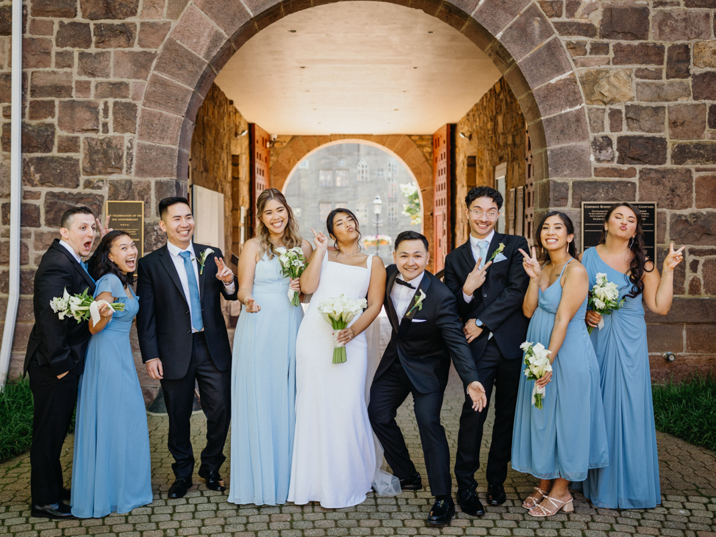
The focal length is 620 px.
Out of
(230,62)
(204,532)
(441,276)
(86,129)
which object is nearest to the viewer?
(204,532)

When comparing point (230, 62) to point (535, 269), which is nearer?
point (535, 269)

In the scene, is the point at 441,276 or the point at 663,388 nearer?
the point at 441,276

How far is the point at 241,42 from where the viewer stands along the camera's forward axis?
5.79 metres

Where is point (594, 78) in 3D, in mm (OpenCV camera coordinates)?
(2132, -1713, 5647)

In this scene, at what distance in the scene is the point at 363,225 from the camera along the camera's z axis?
4295cm

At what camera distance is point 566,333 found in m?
3.52

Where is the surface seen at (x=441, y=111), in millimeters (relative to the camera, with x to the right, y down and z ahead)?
(1724, -3223, 12853)

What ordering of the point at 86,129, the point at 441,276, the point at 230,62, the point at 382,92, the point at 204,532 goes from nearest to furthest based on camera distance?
the point at 204,532, the point at 441,276, the point at 86,129, the point at 230,62, the point at 382,92

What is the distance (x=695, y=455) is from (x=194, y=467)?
3588 mm

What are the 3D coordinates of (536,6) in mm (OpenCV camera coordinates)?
(1601, -2352, 5620)

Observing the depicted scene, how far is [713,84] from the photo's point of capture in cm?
572

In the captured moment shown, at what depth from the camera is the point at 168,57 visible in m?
5.51

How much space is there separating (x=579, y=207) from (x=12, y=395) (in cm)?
521

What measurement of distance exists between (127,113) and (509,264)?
3.71 metres

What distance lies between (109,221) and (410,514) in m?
3.68

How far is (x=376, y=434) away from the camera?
12.5 ft

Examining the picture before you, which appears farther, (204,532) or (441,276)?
(441,276)

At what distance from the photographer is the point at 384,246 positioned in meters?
39.0

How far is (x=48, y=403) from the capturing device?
11.3 ft

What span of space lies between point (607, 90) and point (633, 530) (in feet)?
12.6

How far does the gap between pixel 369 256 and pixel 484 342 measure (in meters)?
0.85

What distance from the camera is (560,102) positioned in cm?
565
